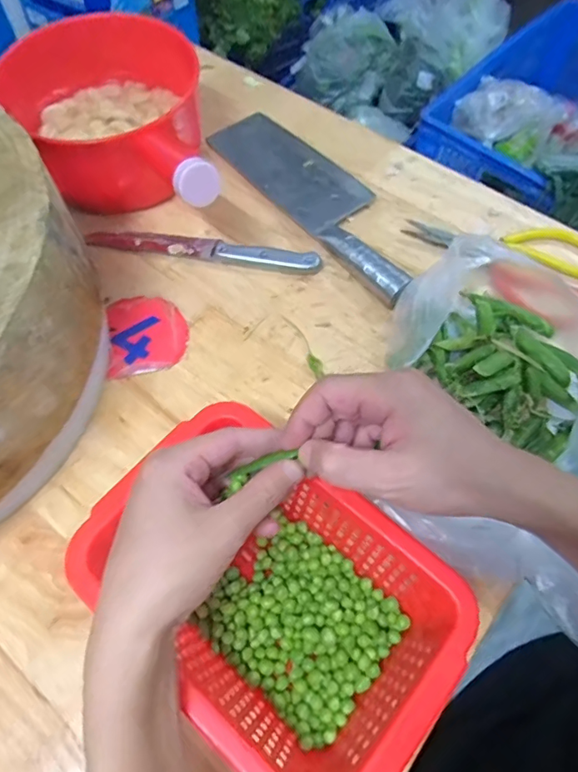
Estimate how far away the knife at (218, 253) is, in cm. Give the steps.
Edge pixels: (87, 235), (322, 265)
Physical span across the line of sight ≈ 24.1 cm
Apparent span = √((322 - 87)² + (265 - 235)²) = 237 px
Focal length ≈ 530 px
Distance from the camera = focal length × physical span / apparent span = 530 × 24.1 / 237 = 53.9 cm
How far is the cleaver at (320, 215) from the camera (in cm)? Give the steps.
Edge pixels: (234, 123), (411, 280)
Physical span across the line of sight ≈ 25.5 cm
Apparent span = √((411 - 234)² + (280 - 123)²) = 237 px
Distance from the camera = focal length × physical span / apparent span = 530 × 25.5 / 237 = 57.0 cm
